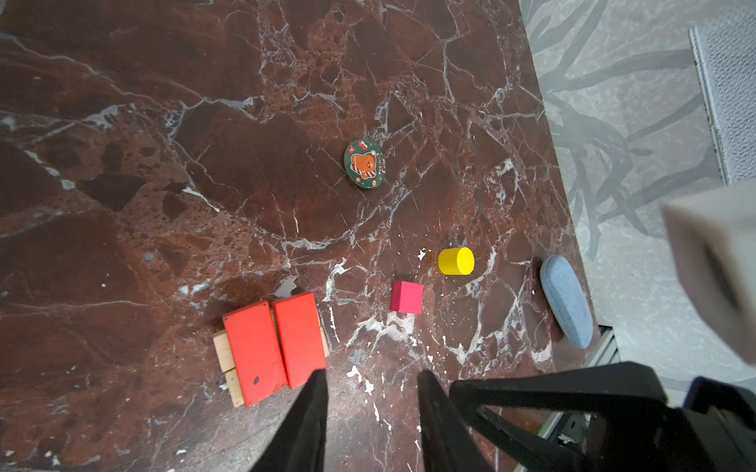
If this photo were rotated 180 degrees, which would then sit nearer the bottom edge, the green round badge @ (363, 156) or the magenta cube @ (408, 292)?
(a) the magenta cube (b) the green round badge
b
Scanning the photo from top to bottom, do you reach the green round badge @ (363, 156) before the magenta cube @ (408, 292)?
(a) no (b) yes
b
